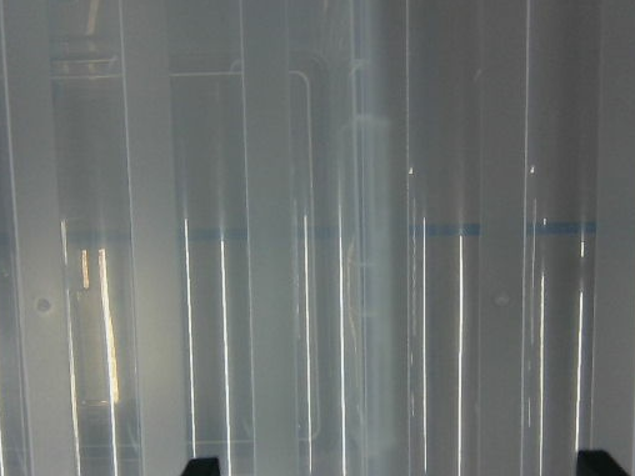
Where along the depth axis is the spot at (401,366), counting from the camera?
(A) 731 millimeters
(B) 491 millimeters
(B) 491 millimeters
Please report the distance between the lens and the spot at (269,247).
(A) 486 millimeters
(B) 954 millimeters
(A) 486 millimeters
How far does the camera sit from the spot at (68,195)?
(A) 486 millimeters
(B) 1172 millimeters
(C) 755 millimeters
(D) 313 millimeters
(A) 486 millimeters
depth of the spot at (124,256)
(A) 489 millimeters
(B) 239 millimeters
(A) 489 millimeters
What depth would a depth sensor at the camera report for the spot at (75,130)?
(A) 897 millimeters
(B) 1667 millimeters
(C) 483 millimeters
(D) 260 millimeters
(C) 483 millimeters
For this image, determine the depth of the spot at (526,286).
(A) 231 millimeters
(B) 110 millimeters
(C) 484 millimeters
(C) 484 millimeters
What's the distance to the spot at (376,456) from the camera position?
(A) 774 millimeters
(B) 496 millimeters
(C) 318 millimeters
(B) 496 millimeters
